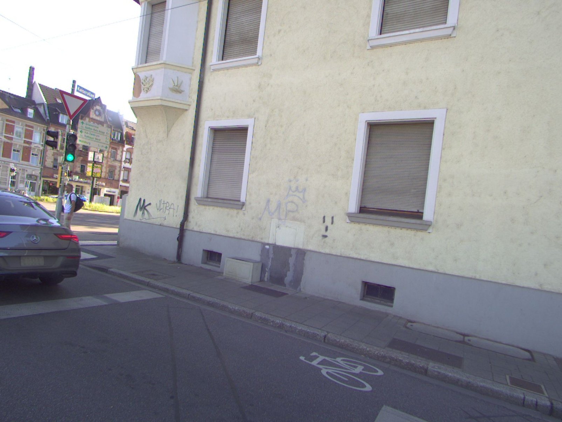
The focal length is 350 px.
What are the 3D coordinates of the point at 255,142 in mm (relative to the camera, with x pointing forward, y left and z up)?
(8117, 601, 1540)

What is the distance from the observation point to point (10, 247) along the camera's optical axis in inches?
160

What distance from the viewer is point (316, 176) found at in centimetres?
731

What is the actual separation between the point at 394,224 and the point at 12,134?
60.5 metres

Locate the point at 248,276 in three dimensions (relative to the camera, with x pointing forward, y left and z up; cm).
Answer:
(734, 70, -134)

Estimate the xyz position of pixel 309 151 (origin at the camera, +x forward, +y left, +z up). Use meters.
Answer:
(7.38, -0.59, 1.21)

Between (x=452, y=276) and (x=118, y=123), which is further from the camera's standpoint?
(x=118, y=123)

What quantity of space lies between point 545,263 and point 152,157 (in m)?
9.09

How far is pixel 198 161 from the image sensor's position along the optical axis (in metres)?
8.93

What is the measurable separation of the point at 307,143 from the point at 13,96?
64065 mm

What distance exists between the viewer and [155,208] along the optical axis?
31.4ft

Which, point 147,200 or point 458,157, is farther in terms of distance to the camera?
point 147,200

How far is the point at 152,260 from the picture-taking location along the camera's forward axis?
895 centimetres

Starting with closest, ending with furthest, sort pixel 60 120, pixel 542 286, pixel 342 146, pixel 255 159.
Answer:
pixel 542 286 < pixel 342 146 < pixel 255 159 < pixel 60 120

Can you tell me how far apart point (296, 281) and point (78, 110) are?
8.11 meters

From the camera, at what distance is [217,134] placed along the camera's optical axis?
8883 millimetres

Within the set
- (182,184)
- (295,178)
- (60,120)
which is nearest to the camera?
(295,178)

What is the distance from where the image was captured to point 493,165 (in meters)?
5.84

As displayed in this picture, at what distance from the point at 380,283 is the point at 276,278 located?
7.19ft

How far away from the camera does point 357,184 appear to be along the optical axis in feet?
22.6

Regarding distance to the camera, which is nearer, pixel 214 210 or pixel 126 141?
pixel 214 210

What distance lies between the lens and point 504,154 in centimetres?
579

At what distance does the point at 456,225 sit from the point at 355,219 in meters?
1.71
